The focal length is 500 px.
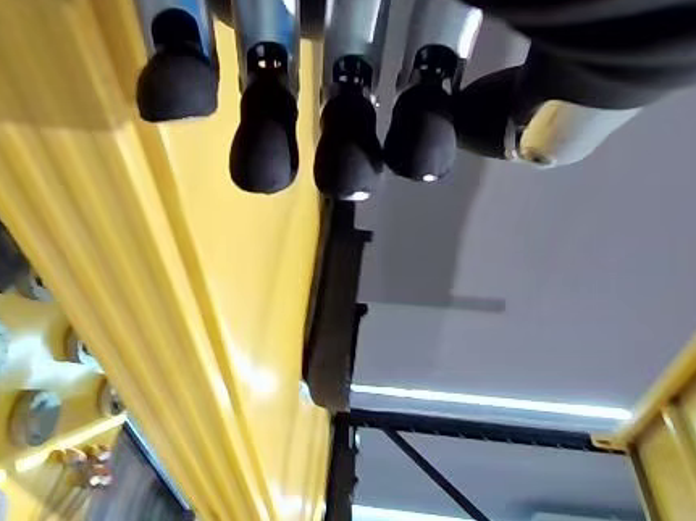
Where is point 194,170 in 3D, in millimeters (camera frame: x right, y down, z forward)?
(-52, -31, 166)

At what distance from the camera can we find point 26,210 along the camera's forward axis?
0.149 metres

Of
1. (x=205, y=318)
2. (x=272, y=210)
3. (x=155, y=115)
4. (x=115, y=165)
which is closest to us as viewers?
(x=155, y=115)

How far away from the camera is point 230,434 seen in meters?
0.259

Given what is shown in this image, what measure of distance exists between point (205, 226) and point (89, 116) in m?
0.066

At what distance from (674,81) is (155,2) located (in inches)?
3.33

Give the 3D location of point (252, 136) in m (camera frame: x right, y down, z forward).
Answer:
(-0.020, -0.026, 0.103)

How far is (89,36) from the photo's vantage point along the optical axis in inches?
4.48

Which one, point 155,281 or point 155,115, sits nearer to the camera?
point 155,115

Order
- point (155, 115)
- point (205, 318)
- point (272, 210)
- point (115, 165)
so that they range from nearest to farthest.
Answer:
point (155, 115) < point (115, 165) < point (205, 318) < point (272, 210)

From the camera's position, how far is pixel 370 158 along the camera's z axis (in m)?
0.110

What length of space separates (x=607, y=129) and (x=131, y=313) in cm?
16.5

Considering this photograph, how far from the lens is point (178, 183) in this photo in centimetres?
15.2

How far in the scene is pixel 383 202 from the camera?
915 millimetres

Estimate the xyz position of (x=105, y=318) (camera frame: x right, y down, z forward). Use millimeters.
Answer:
(-94, 23, 189)

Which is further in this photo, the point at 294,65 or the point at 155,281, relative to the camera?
the point at 155,281

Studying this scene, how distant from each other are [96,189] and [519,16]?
121mm

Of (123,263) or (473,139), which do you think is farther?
(123,263)

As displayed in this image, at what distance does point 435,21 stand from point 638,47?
0.147ft

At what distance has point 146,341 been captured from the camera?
0.203 m

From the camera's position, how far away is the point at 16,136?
5.11 inches

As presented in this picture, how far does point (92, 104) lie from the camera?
121 mm
